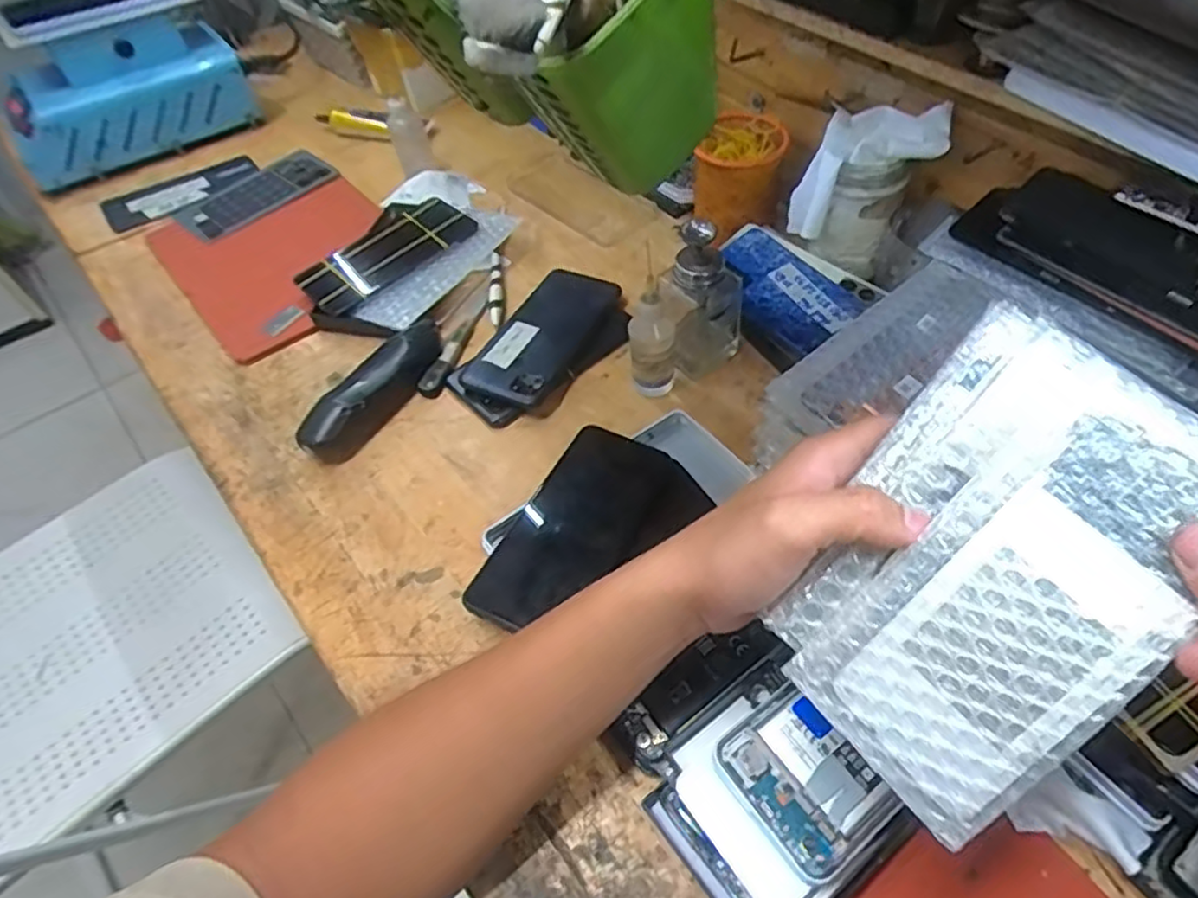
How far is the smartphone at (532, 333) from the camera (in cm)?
58.5
